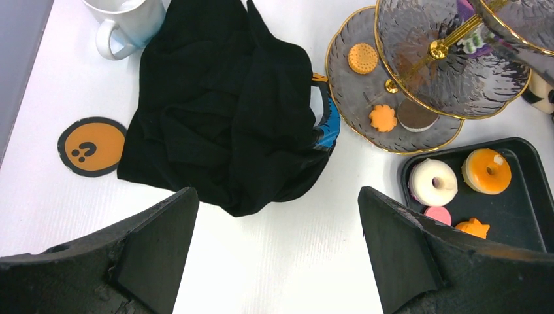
**Question:** If this photo were mirrored horizontally, on which side of the gripper would the white donut appear, right or left?
**Answer:** Left

**Question:** Imagine arms parked at each side of the frame. Which arm, right or left, would need to stretch less to reach the white donut?
**Answer:** Right

